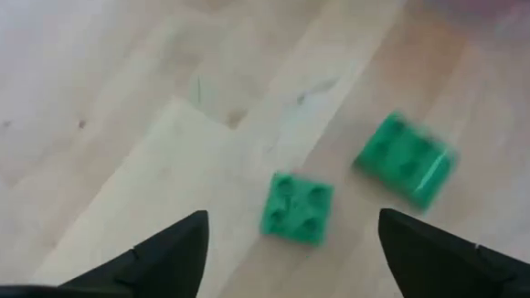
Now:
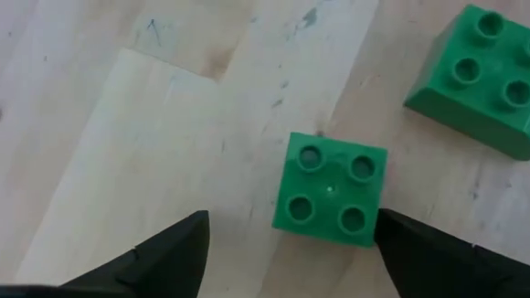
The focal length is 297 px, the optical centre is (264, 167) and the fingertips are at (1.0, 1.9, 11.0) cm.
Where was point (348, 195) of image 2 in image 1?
[307, 211]
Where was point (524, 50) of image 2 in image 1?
[417, 146]
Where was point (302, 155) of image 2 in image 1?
[280, 185]
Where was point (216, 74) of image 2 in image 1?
[232, 125]
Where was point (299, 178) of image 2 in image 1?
[277, 199]
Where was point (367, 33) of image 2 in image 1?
[334, 116]
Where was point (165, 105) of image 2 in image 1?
[195, 139]
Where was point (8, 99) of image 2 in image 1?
[91, 116]
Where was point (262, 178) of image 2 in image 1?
[250, 198]
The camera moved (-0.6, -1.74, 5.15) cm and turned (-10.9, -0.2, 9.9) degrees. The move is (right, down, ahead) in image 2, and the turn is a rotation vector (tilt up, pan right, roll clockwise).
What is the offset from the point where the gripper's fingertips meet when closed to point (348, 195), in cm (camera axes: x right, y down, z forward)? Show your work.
Same point in image 1: (307, 211)
Lens distortion: small
Corrected for the turn = (307, 211) rotated by (10.9, 0.2, -9.9) degrees = (310, 146)
Disparity in y = 146 - 195 = -49 px
Pixels from centre = 146 - 167 = -21 px
Depth = (focal length * move down - pixels from centre * move ahead) / disparity = (297 * (-1.74) - (-21) * 5.15) / (-49) = (-516.78 - (-108.15)) / (-49) = -408.63 / (-49) = 8.3 cm
Right of the camera = (x - centre x) * depth / focal length = (348 - 264) * 8.3 / 297 = 2.3 cm
Down from the camera = (y - centre y) * depth / focal length = (195 - 167) * 8.3 / 297 = 0.8 cm
From the fingertips = (right, down, depth) - fingertips = (2.3, 0.8, 8.3) - (1.0, 1.9, 11.0) = (1.3, -1.1, -2.7) cm
Would closing now pinch that exact spot? no
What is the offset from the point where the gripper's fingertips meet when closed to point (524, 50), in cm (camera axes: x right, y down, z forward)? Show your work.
Same point in image 1: (417, 146)
Lens distortion: small
Corrected for the turn = (417, 146) rotated by (10.9, 0.2, -9.9) degrees = (414, 60)
Disparity in x = 414 - 524 = -110 px
Pixels from centre = 414 - 264 = 150 px
Depth = (focal length * move right - pixels from centre * move ahead) / disparity = (297 * (-0.6) - 150 * 5.15) / (-110) = (-178.2 - 772.5) / (-110) = -950.7 / (-110) = 8.6 cm
Right of the camera = (x - centre x) * depth / focal length = (524 - 264) * 8.6 / 297 = 7.5 cm
Down from the camera = (y - centre y) * depth / focal length = (50 - 167) * 8.6 / 297 = -3.4 cm
From the fingertips = (right, down, depth) - fingertips = (7.5, -3.4, 8.6) - (1.0, 1.9, 11.0) = (6.5, -5.3, -2.4) cm
Would closing now pinch that exact spot? no
